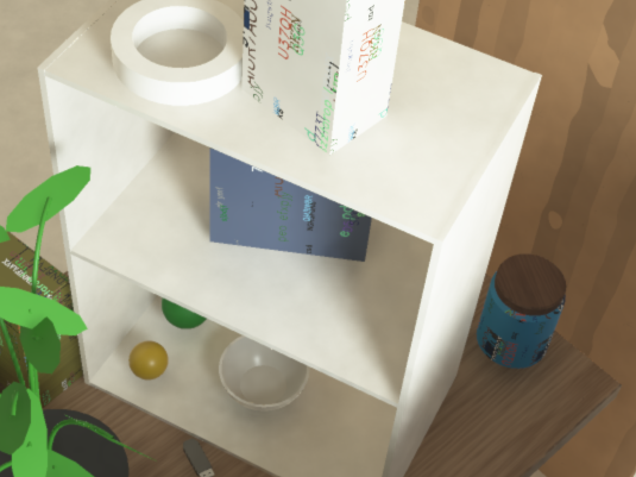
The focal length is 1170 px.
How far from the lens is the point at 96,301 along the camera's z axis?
1224mm

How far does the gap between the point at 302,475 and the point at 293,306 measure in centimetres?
23.5

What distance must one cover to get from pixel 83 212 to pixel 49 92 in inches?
6.89

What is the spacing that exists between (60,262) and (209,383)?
3.188 feet

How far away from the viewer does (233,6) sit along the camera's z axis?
101.2 cm

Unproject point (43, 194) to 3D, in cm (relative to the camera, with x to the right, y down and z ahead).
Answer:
(-22.0, -3.5, 94.6)

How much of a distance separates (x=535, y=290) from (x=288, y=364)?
286mm

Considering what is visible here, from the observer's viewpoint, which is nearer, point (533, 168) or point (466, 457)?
point (466, 457)

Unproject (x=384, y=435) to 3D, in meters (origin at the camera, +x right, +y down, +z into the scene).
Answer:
(0.073, 0.215, 1.274)

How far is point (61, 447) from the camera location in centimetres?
110.1

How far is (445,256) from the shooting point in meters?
0.894

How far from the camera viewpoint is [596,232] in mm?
1566

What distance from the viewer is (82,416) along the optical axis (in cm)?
112.3

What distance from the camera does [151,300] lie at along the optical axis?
136.4 cm

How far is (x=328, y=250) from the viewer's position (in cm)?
112.6
